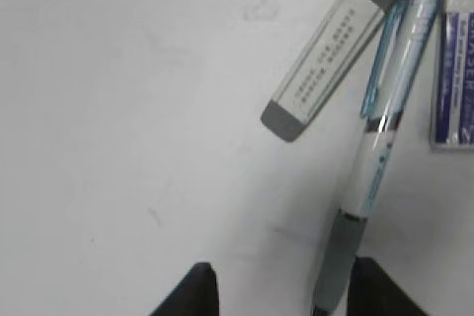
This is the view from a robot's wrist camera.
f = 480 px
Which way, right or left in the image, would the blue eraser at pixel 471,73 be shoved if the grey-white eraser at pixel 325,62 were pushed straight into it?
Options: right | left
=> right
Were the blue eraser at pixel 471,73 and the grey-white eraser at pixel 325,62 swapped, would the camera then see the grey-white eraser at pixel 325,62 to the right or left of the blue eraser at pixel 471,73?
Options: left | right
=> right
